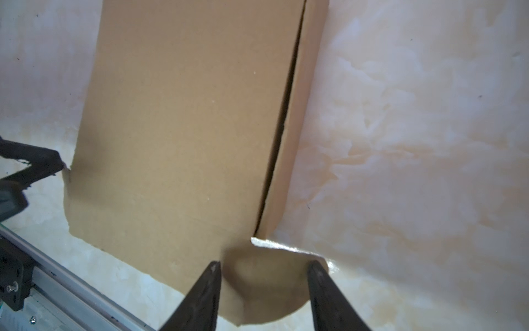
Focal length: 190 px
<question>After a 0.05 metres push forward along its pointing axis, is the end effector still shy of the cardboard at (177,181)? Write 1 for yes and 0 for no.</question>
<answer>0</answer>
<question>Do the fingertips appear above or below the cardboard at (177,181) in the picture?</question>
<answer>below</answer>
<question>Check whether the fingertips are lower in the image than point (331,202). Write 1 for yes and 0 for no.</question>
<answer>1</answer>
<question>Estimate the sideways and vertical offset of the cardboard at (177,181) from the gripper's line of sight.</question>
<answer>0.049 metres left, 0.032 metres up</answer>
